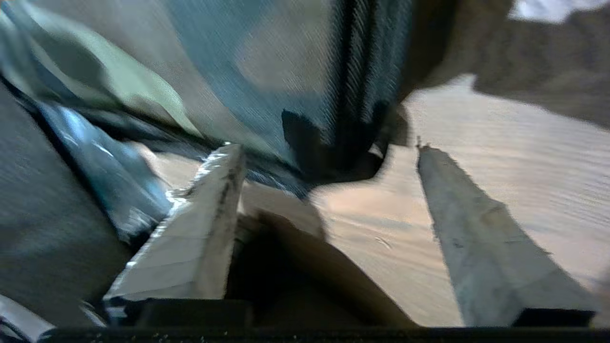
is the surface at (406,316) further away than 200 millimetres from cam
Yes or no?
Yes
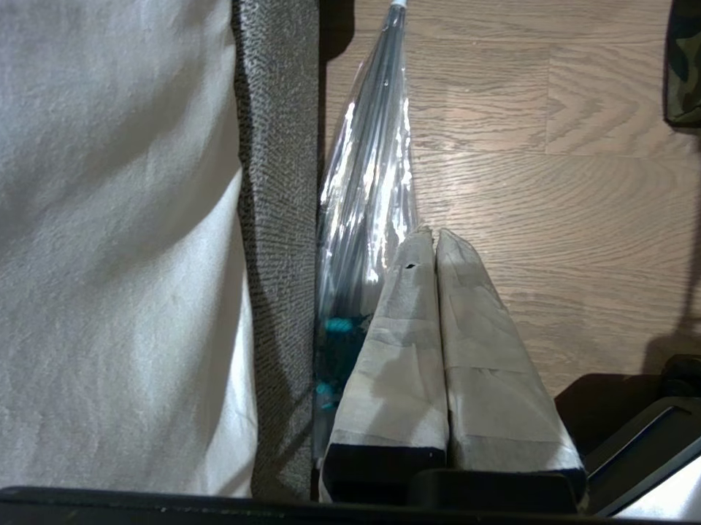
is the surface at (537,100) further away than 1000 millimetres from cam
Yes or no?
No
